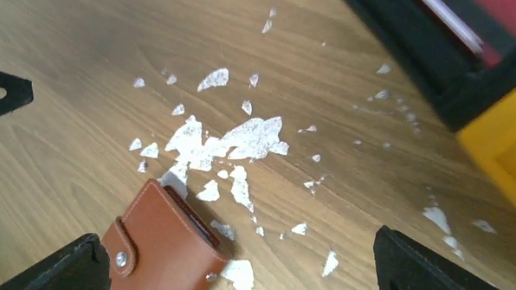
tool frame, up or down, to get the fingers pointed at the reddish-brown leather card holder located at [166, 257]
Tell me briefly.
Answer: The gripper should go down.
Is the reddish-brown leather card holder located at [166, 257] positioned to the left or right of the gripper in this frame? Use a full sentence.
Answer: The reddish-brown leather card holder lies to the gripper's left.
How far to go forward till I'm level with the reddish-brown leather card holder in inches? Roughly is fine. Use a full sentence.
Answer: Depth-wise, along the approach, the reddish-brown leather card holder lies in front of the fingers by 3 in.
